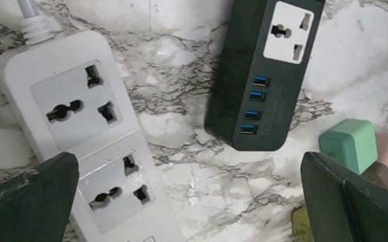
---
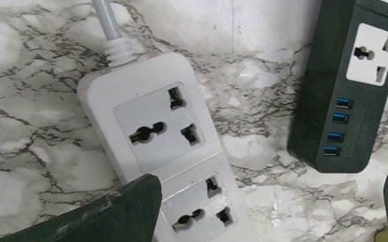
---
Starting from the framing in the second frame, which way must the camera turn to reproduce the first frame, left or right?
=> right
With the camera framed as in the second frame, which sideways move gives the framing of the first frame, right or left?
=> right
